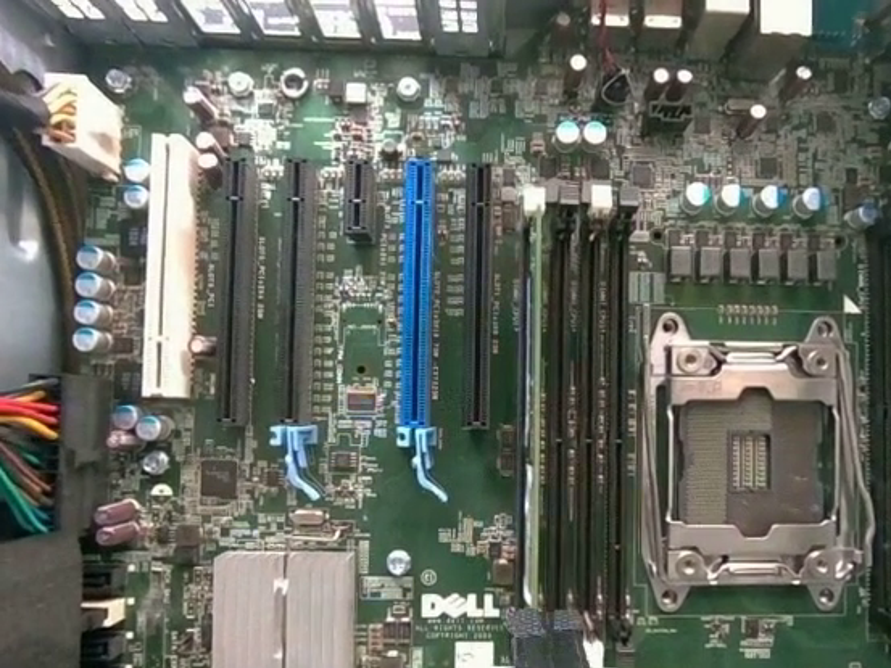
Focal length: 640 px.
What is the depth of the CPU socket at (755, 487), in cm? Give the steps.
Actual size ≈ 8.4 cm
Edge pixels: (754, 344), (756, 585)
Size in pixels = √((756 − 754)² + (585 − 344)²) = 241 px
Distance = focal length × actual size ÷ size in pixels = 640 × 8.4 ÷ 241 = 22.3 cm
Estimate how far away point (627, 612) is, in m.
0.217
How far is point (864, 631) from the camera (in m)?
0.223
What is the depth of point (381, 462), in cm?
21.8
